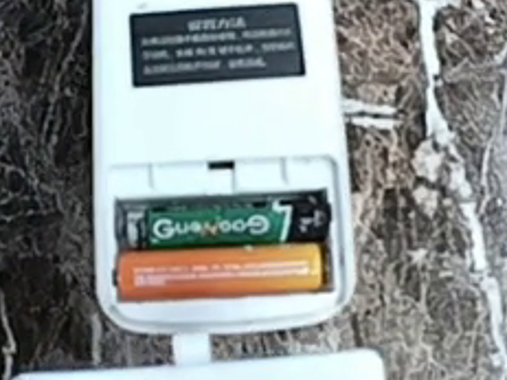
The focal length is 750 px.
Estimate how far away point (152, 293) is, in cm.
14.8
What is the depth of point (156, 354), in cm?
24.8
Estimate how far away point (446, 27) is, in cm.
27.2
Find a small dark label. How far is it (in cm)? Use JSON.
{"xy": [209, 42], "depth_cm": 16.0}
